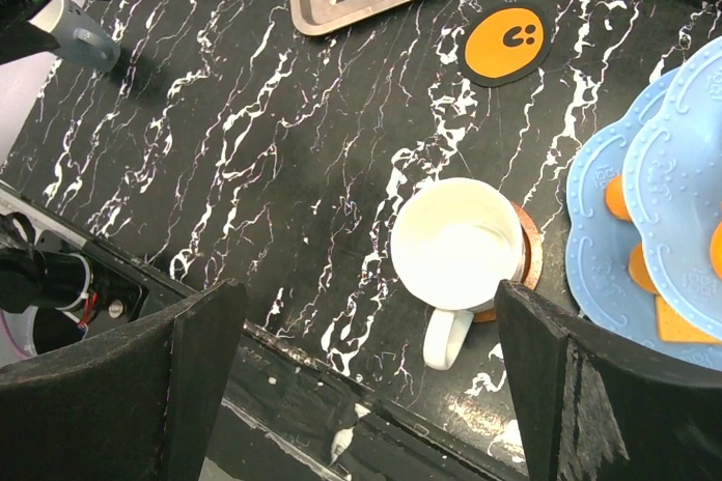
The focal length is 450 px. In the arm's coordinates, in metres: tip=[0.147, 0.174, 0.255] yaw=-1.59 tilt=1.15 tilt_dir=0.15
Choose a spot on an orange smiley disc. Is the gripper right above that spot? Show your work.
Orange smiley disc: at (507, 37)
Spot straight below the gripper: (468, 321)
Offset right in the picture ≈ 0.040 m
Offset up in the picture ≈ 0.264 m
Picture right, in the arm's axes = (cos(yaw), sin(yaw)) = (cos(-1.59), sin(-1.59)) = (-0.019, -1.000)
Picture up, in the arm's axes = (-sin(yaw), cos(yaw)) = (1.000, -0.019)
Move = offset right × picture right + offset up × picture up = 0.040 × (-0.019, -1.000) + 0.264 × (1.000, -0.019) = (0.263, -0.045) m
Target = tip + move = (0.147, 0.174) + (0.263, -0.045) = (0.410, 0.129) m
Distance to move = √(0.263² + (-0.045)²) = 0.267 m
Lined up (within 0.02 m)? 0.267 ≥ 0.02, so no
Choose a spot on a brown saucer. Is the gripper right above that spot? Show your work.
Brown saucer: at (534, 237)
Spot straight below the gripper: (468, 321)
Offset right in the picture ≈ 0.048 m
Offset up in the picture ≈ 0.068 m
Picture right, in the arm's axes = (cos(yaw), sin(yaw)) = (cos(-1.59), sin(-1.59)) = (-0.019, -1.000)
Picture up, in the arm's axes = (-sin(yaw), cos(yaw)) = (1.000, -0.019)
Move = offset right × picture right + offset up × picture up = 0.048 × (-0.019, -1.000) + 0.068 × (1.000, -0.019) = (0.067, -0.049) m
Target = tip + move = (0.147, 0.174) + (0.067, -0.049) = (0.214, 0.125) m
Distance to move = √(0.067² + (-0.049)²) = 0.083 m
Lined up (within 0.02 m)? 0.083 ≥ 0.02, so no
